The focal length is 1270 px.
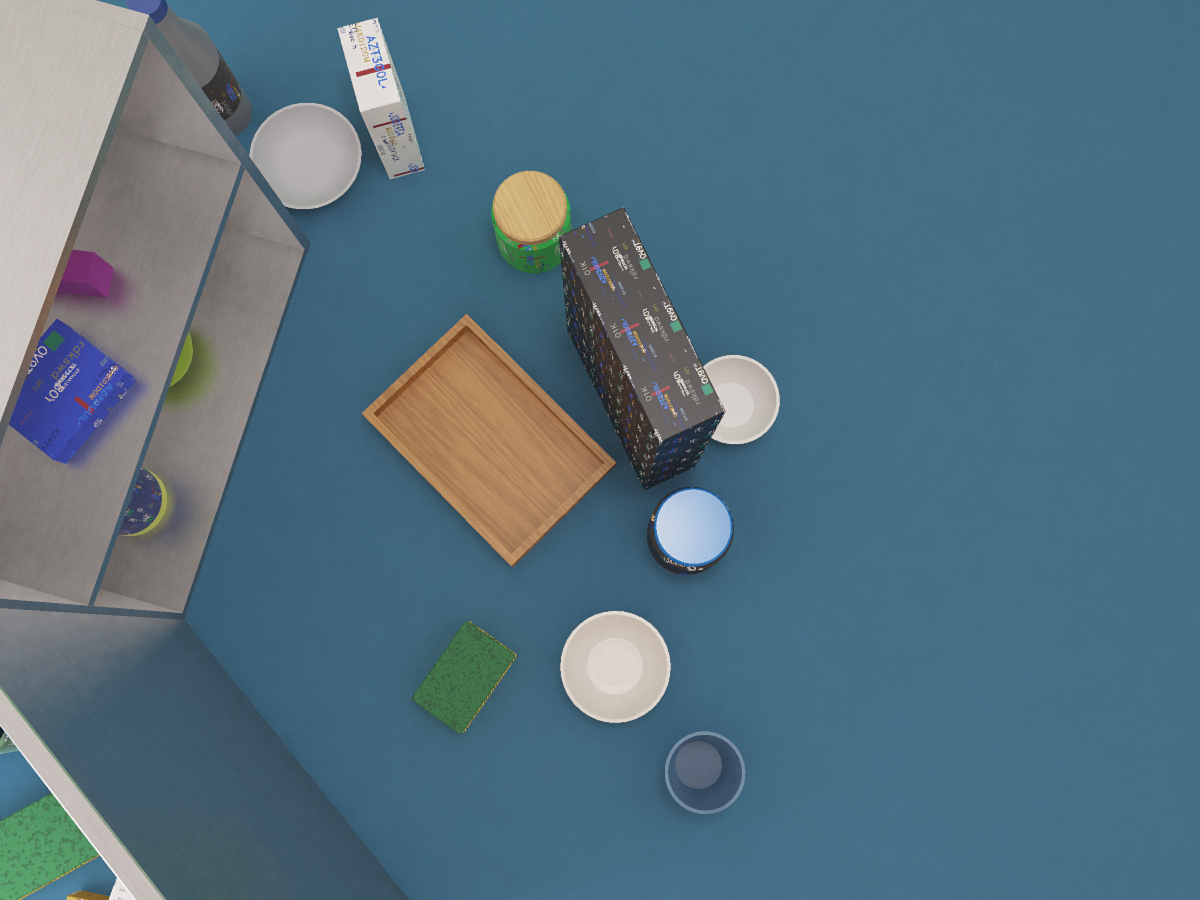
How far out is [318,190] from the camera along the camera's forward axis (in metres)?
1.290

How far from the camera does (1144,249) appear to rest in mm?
1288

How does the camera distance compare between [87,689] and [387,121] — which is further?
[387,121]

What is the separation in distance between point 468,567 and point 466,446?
119 mm

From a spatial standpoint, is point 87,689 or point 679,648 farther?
point 679,648

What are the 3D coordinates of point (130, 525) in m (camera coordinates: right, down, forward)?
(-0.435, 0.070, 1.179)

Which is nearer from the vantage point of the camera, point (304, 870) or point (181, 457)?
point (304, 870)

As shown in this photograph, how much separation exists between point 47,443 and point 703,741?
636 mm

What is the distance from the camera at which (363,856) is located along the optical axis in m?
1.160

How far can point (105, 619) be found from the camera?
1.018 meters

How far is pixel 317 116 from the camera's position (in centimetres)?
128.8

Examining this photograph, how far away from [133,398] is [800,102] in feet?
2.370

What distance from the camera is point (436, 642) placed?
4.021ft

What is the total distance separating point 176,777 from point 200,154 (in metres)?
0.498

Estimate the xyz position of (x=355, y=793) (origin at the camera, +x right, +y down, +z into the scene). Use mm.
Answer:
(-231, 325, 1204)

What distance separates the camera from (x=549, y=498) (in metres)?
1.244

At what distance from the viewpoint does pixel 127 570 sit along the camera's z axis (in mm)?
1224

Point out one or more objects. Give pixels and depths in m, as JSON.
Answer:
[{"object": "box", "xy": [636, 349], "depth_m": 0.964}, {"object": "bowl", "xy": [743, 398], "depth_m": 1.259}]
